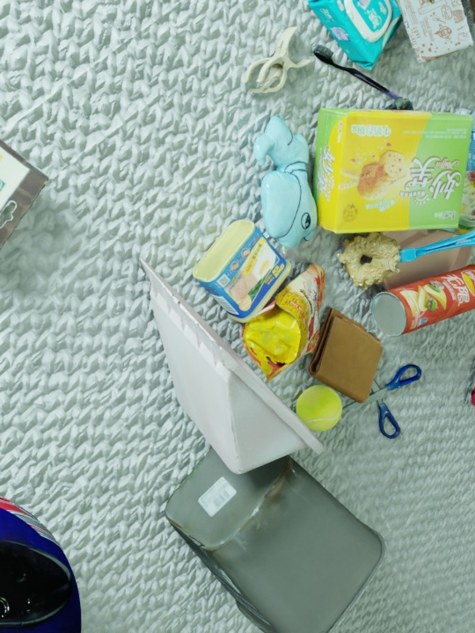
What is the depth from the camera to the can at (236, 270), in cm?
100.3
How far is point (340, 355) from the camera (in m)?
1.166
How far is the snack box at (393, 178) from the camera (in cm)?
109.1
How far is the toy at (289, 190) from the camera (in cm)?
102.1
